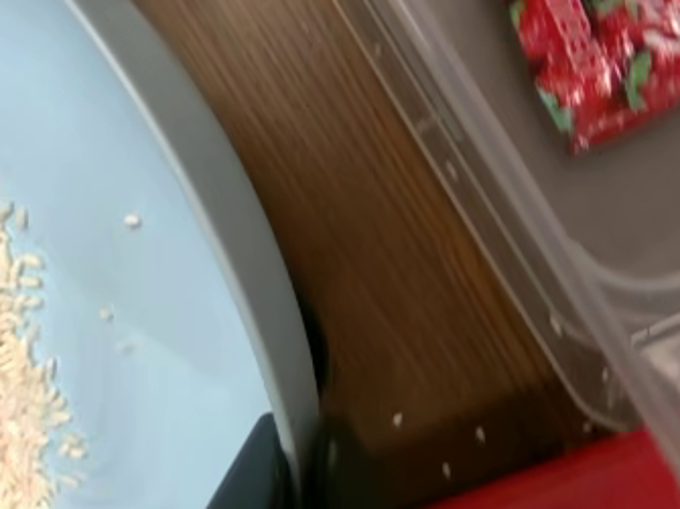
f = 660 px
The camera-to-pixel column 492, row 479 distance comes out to 225 millimetres.
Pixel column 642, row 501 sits 218 millimetres from the camera.
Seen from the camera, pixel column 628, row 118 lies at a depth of 181 millimetres.
